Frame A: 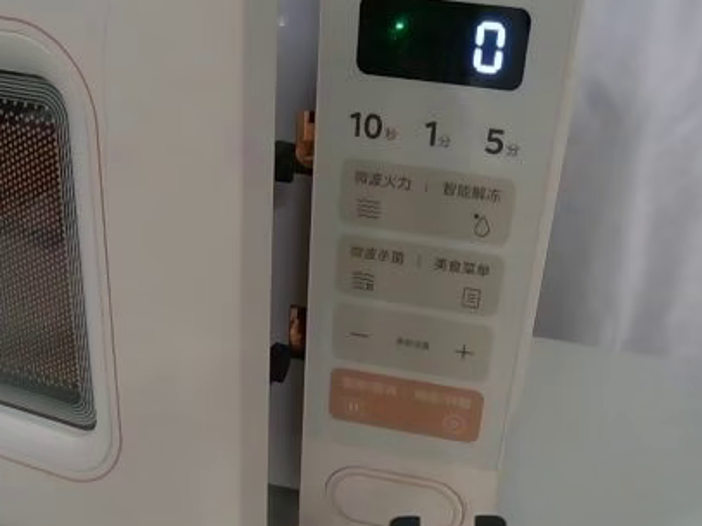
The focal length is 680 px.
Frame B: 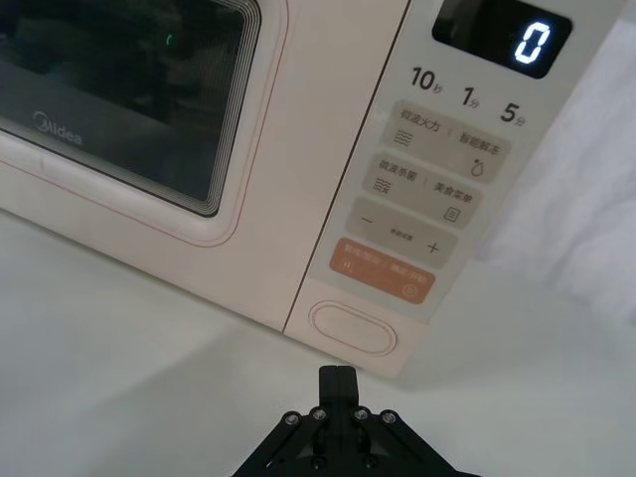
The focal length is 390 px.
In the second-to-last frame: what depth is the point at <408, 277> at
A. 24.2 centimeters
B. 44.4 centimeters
A

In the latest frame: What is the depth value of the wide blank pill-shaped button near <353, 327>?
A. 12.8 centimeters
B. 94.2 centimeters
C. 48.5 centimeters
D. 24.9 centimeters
D

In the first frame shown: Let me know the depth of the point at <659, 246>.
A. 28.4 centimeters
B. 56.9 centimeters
B

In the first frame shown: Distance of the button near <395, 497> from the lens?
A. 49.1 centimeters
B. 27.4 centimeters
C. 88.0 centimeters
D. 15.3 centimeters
B

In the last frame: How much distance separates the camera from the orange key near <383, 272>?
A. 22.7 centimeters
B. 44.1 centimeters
A

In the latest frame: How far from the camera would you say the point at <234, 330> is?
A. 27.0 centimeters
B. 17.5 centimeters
A

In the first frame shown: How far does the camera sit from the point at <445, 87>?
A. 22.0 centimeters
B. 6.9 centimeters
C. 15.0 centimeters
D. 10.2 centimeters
A

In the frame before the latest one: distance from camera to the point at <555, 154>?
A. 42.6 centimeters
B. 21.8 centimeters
B

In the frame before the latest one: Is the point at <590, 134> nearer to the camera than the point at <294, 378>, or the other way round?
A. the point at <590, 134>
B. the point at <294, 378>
B

